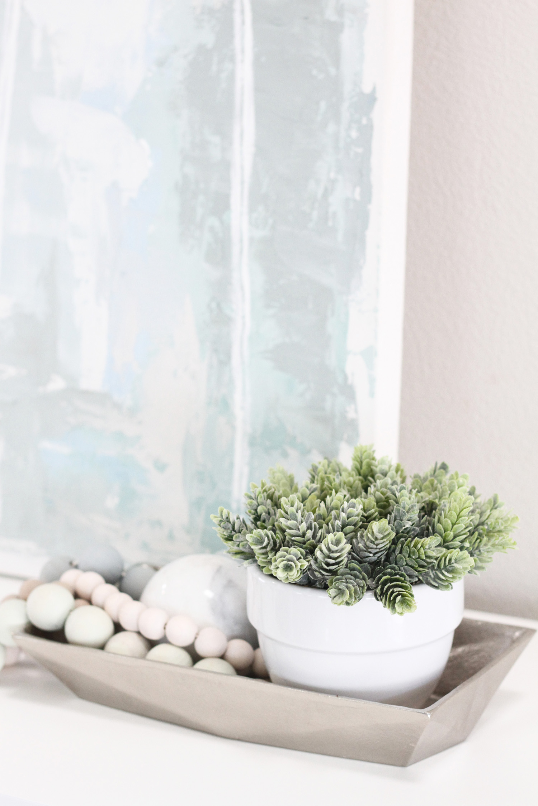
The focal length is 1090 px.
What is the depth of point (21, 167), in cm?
91.6
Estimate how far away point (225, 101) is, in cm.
83.3
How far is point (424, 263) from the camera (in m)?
0.845
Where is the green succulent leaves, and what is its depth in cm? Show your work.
Position in the image: (366, 529)
Opposite edges: (216, 527), (509, 532)
Size in the image = sqrt((509 - 216)**2 + (532 - 527)**2) = 293 px
Actual size ~ 16.7 cm
Depth = focal length * actual size / size in the image = 1090 * 16.7 / 293 = 62.1 cm
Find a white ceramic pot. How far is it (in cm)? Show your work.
Position in the image: (353, 641)
Opposite edges: (251, 623), (448, 653)
Size in the image = sqrt((448 - 251)**2 + (653 - 623)**2) = 199 px
Actual size ~ 11.3 cm
Depth = focal length * actual size / size in the image = 1090 * 11.3 / 199 = 61.9 cm
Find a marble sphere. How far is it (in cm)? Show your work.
Position in the image: (204, 593)
Opposite edges: (156, 574), (256, 632)
Size in the image = sqrt((256 - 156)**2 + (632 - 574)**2) = 116 px
Actual size ~ 7.5 cm
Depth = focal length * actual size / size in the image = 1090 * 7.5 / 116 = 70.5 cm
